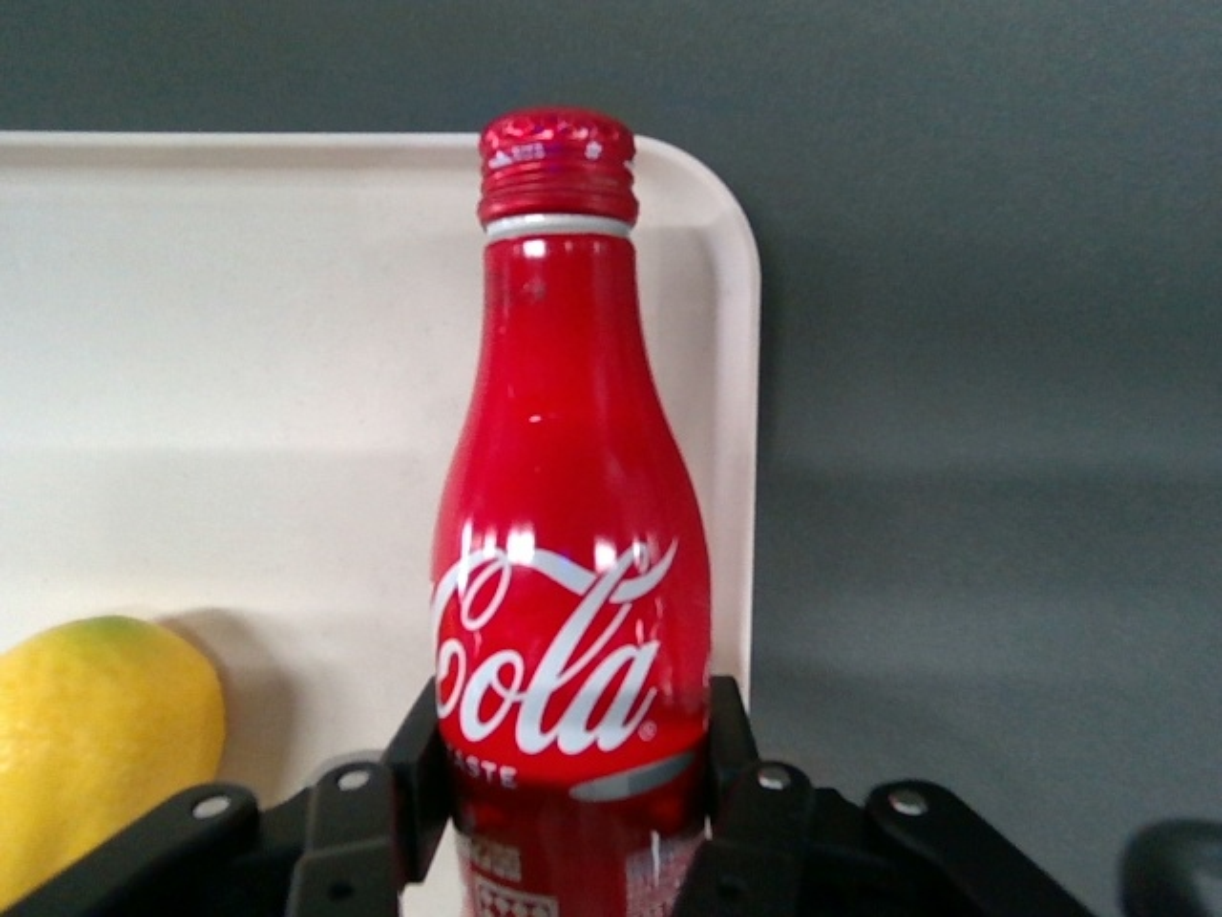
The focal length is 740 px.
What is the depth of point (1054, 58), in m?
0.186
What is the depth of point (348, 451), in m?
0.194
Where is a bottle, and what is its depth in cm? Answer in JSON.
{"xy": [569, 554], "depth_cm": 11.2}
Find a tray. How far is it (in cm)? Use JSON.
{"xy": [239, 339], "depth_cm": 19.3}
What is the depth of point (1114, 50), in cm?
18.5
